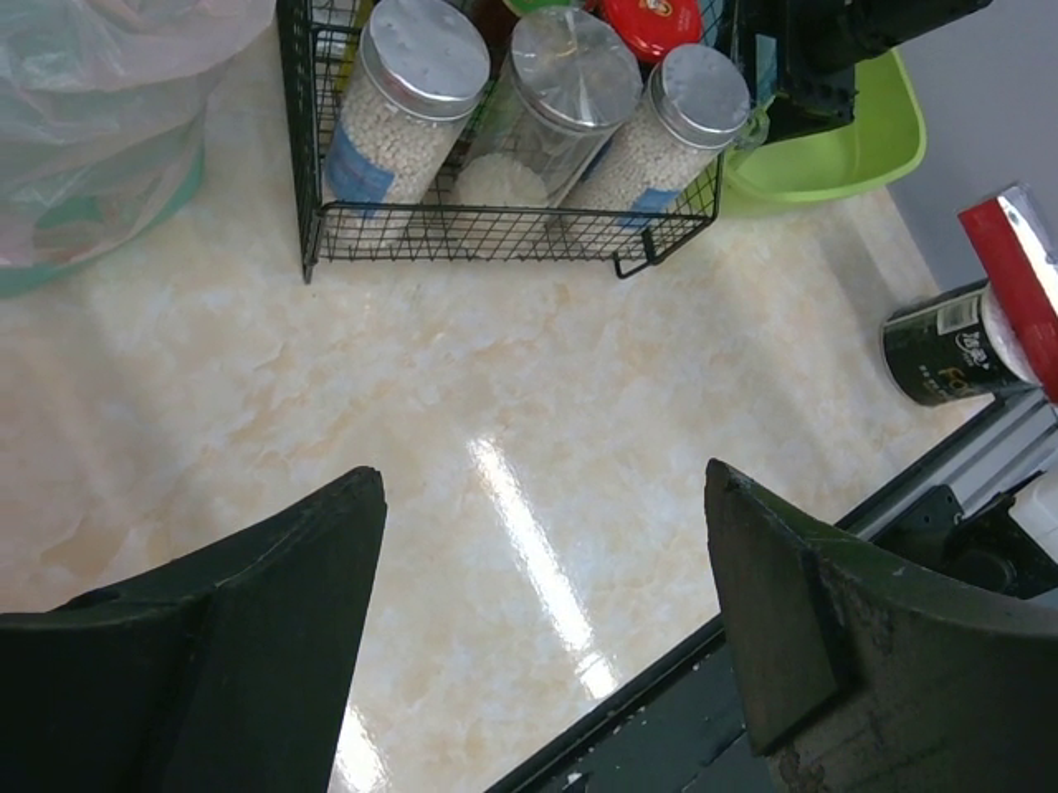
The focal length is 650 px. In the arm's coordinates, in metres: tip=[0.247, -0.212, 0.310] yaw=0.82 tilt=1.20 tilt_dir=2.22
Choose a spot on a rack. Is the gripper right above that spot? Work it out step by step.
Rack: pixel (318, 28)
Going straight down, the gripper lands at: (368, 550)
Offset right in the picture ≈ -0.063 m
Offset up in the picture ≈ 0.233 m
Picture right, in the arm's axes = (cos(yaw), sin(yaw)) = (cos(0.82), sin(0.82)) = (0.682, 0.731)
Picture up, in the arm's axes = (-sin(yaw), cos(yaw)) = (-0.731, 0.682)
Move = offset right * picture right + offset up * picture up = -0.063 * (0.682, 0.731) + 0.233 * (-0.731, 0.682) = (-0.213, 0.113) m
Goal = tip + move = (0.247, -0.212) + (-0.213, 0.113) = (0.034, -0.099) m
Distance to move = sqrt((-0.213)^2 + 0.113^2) = 0.241 m
Lined up (within 0.02 m)? 0.241 >= 0.02, so no
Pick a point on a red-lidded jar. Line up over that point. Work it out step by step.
Red-lidded jar: pixel (652, 28)
Going straight down, the gripper lands at: (368, 550)
Offset right in the picture ≈ 0.114 m
Offset up in the picture ≈ 0.283 m
Picture right, in the arm's axes = (cos(yaw), sin(yaw)) = (cos(0.82), sin(0.82)) = (0.682, 0.731)
Picture up, in the arm's axes = (-sin(yaw), cos(yaw)) = (-0.731, 0.682)
Move = offset right * picture right + offset up * picture up = 0.114 * (0.682, 0.731) + 0.283 * (-0.731, 0.682) = (-0.129, 0.276) m
Goal = tip + move = (0.247, -0.212) + (-0.129, 0.276) = (0.118, 0.064) m
Distance to move = sqrt((-0.129)^2 + 0.276^2) = 0.305 m
Lined up before the move (within 0.02 m)? 0.305 >= 0.02, so no
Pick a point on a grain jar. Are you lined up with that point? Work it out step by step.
Grain jar: pixel (420, 73)
Going straight down, the gripper lands at: (368, 550)
Offset right in the picture ≈ -0.019 m (measured parallel to the ground, though from here the point appears right of the landing spot)
Offset up in the picture ≈ 0.193 m
Picture right, in the arm's axes = (cos(yaw), sin(yaw)) = (cos(0.82), sin(0.82)) = (0.682, 0.731)
Picture up, in the arm's axes = (-sin(yaw), cos(yaw)) = (-0.731, 0.682)
Move = offset right * picture right + offset up * picture up = -0.019 * (0.682, 0.731) + 0.193 * (-0.731, 0.682) = (-0.154, 0.118) m
Goal = tip + move = (0.247, -0.212) + (-0.154, 0.118) = (0.093, -0.094) m
Distance to move = sqrt((-0.154)^2 + 0.118^2) = 0.194 m
Lined up (within 0.02 m)? 0.194 >= 0.02, so no
